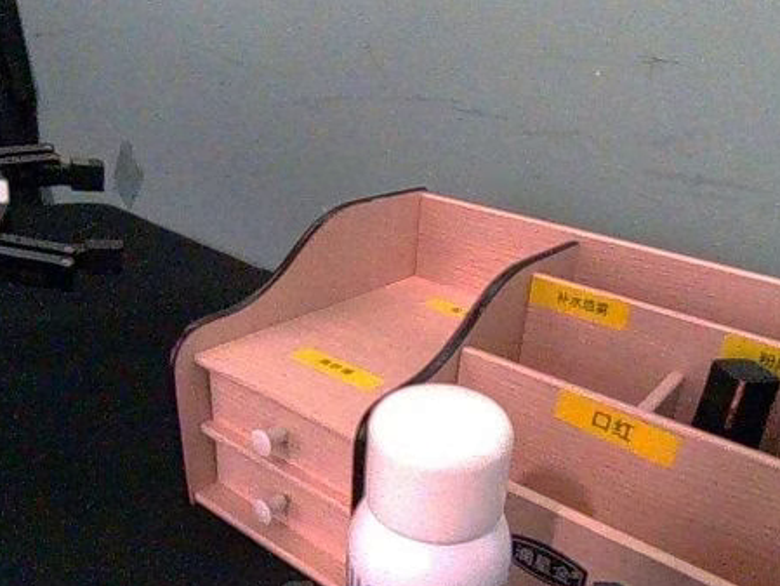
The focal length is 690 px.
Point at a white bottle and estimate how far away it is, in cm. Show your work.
Position in the image: (423, 562)
Edges: (346, 570), (507, 575)
Size in pixels = √((507 − 346)² + (575 − 570)²) = 161 px
Physical size ≈ 4.2 cm
Distance = focal length × physical size ÷ size in pixels = 690 × 4.2 ÷ 161 = 18.0 cm
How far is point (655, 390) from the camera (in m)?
0.290
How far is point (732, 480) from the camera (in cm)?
24.6
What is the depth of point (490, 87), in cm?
46.1
